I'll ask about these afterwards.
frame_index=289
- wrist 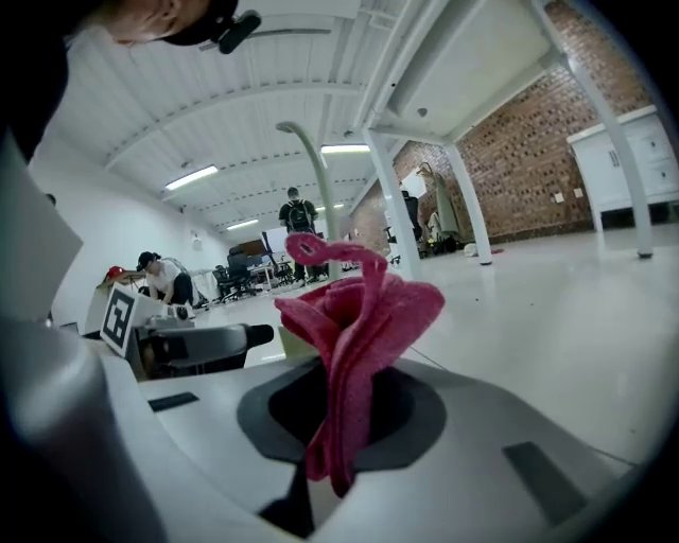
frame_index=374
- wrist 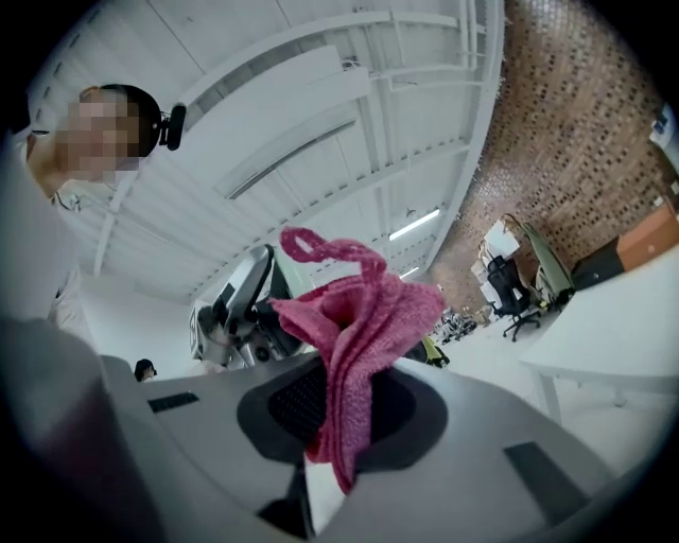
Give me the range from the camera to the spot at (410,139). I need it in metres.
around 1.72 m
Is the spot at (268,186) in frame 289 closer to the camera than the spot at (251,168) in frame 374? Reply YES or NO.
NO
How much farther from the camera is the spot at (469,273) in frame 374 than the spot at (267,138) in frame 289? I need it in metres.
1.20 m
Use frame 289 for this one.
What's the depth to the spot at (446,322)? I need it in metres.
around 0.28 m
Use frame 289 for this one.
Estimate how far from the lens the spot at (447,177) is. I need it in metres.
around 2.23 m
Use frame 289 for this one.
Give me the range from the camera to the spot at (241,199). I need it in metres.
around 4.25 m
